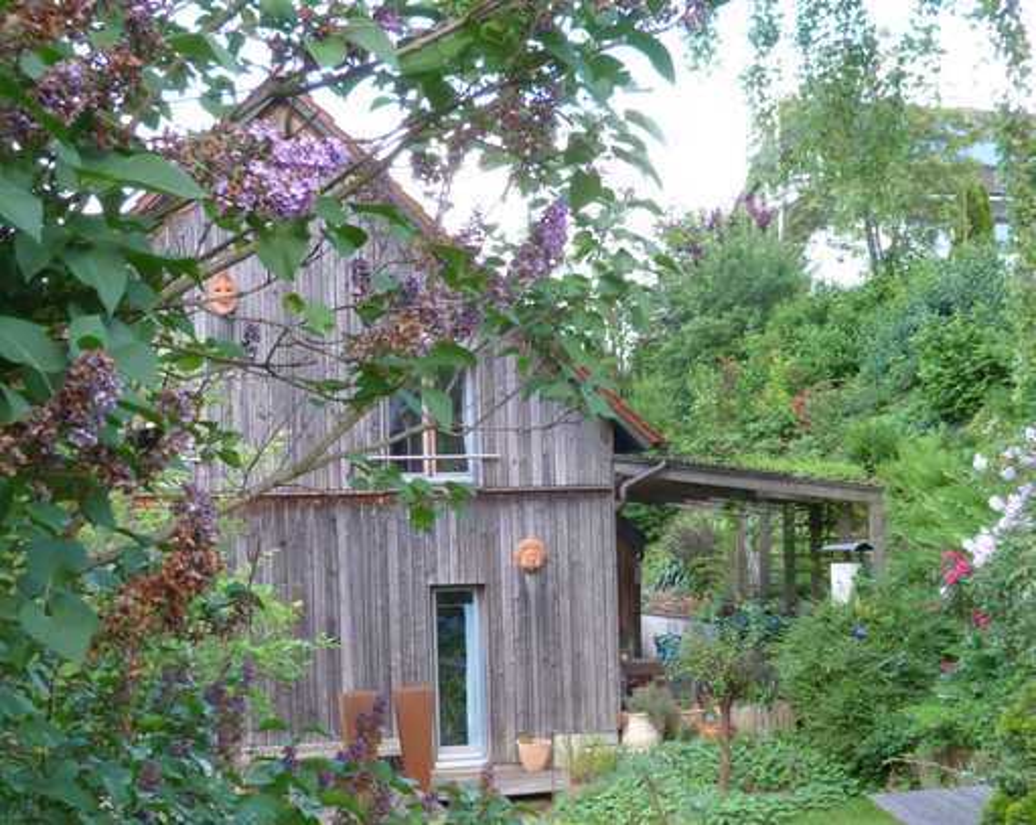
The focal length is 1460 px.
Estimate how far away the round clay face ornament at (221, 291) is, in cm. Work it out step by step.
Edges: (223, 271), (223, 316)
True span ≈ 31.0 cm
Apparent span = 316 - 271 = 45 px
Distance from the camera = focal length * true span / apparent span = 1460 * 31.0 / 45 = 1005.8 cm
